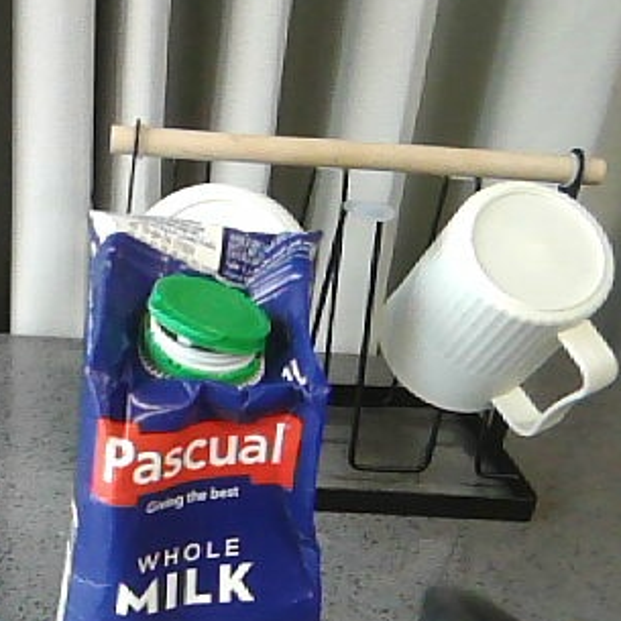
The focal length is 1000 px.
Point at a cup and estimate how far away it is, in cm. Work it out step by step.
Pixel: (507, 284)
Endpoints: (447, 409), (593, 221)
Span in pixels = √((593 - 447)² + (409 - 221)²) = 238 px
Real span ≈ 11.5 cm
Depth = focal length · real span / span in pixels = 1000 · 11.5 / 238 = 48.3 cm
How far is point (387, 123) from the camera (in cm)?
61.1
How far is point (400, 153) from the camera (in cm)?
48.9
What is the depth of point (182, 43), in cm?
60.8
